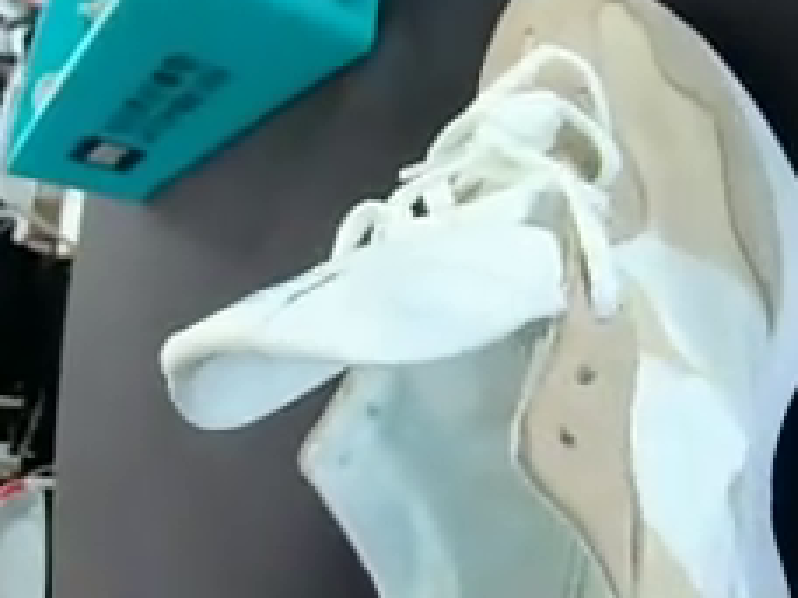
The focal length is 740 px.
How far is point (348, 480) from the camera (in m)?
0.188
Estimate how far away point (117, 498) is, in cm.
61.9
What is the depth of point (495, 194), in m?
0.181
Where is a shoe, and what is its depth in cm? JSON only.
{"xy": [568, 330], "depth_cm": 15.1}
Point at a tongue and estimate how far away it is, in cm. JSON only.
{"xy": [453, 285], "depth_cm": 13.7}
